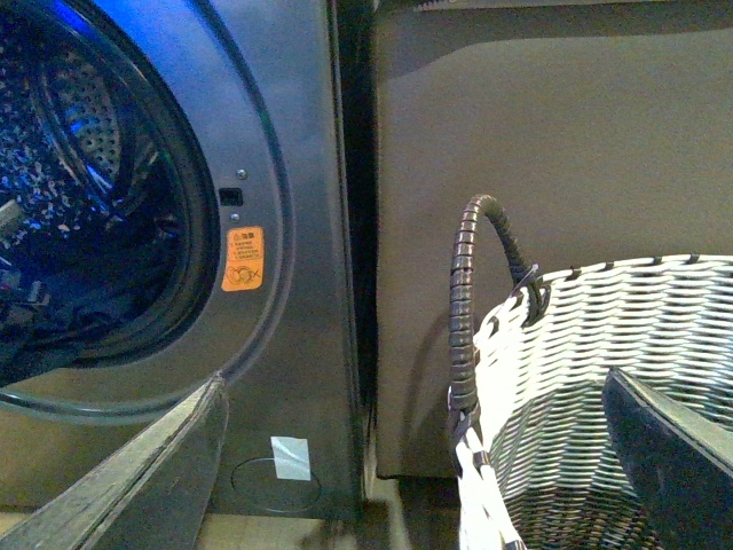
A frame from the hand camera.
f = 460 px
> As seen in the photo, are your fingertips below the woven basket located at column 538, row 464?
no
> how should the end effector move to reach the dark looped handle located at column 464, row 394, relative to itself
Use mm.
right 34 mm, then down 73 mm, then forward 71 mm
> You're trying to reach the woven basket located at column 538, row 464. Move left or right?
right
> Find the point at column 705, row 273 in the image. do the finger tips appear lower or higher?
lower
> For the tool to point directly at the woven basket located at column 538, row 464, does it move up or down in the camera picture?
down
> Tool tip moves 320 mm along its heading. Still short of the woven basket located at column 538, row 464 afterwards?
no
